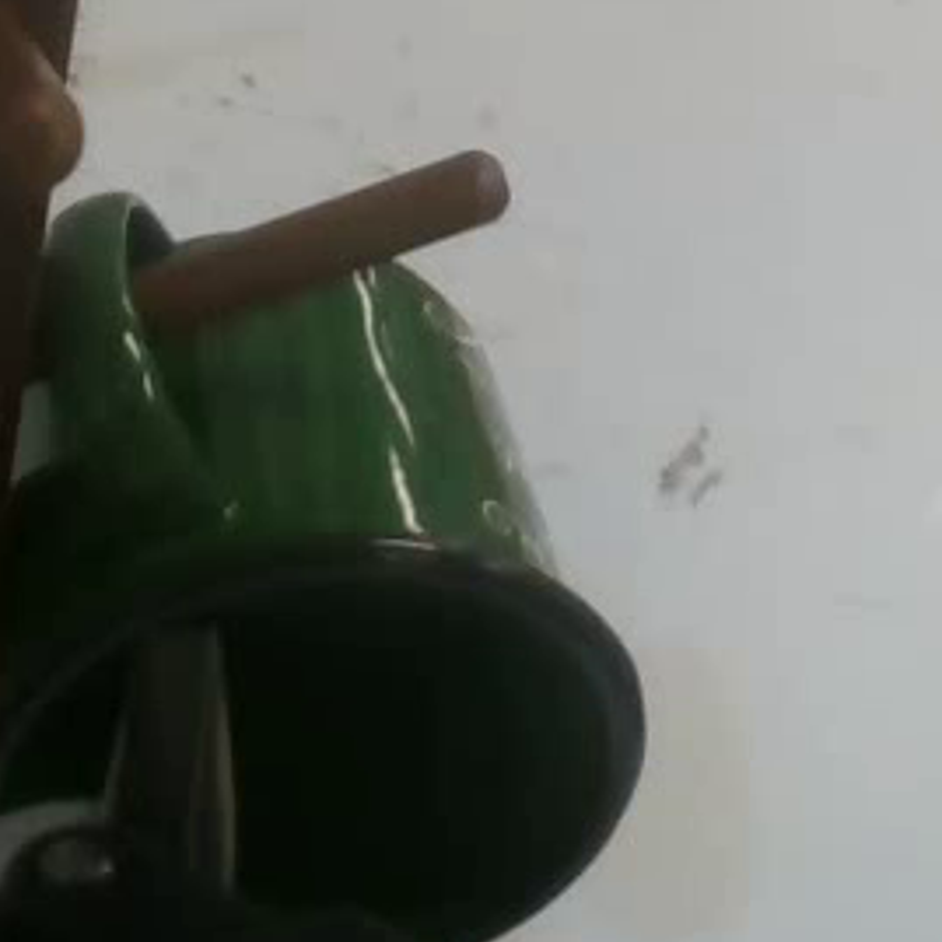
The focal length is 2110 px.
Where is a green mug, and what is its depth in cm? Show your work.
Pixel: (288, 471)
Edge pixels: (17, 504), (627, 660)
Size in pixels = sqrt((627 - 17)**2 + (660 - 504)**2) = 630 px
Physical size ~ 8.2 cm
Distance from the camera = focal length * physical size / size in pixels = 2110 * 8.2 / 630 = 27.5 cm
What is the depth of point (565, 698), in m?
0.282
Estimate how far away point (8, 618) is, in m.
0.282
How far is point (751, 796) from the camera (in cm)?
41.1
